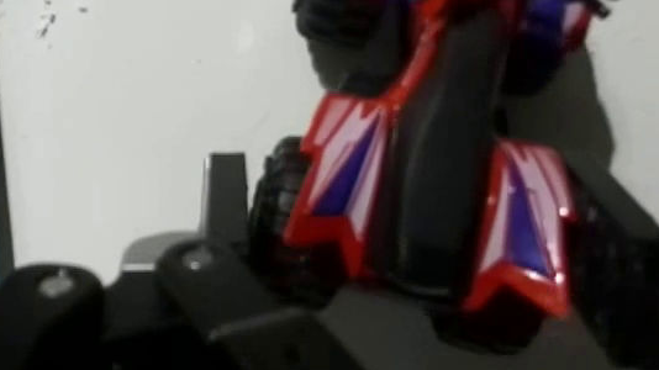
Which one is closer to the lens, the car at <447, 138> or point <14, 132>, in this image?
The car at <447, 138> sits closer.
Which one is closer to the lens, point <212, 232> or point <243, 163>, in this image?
Point <212, 232> sits closer.
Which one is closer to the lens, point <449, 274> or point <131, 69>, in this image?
Point <449, 274> sits closer.
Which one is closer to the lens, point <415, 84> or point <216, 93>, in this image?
Point <415, 84> sits closer.
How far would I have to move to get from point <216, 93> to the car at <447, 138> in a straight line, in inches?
Roughly 2.4 inches.
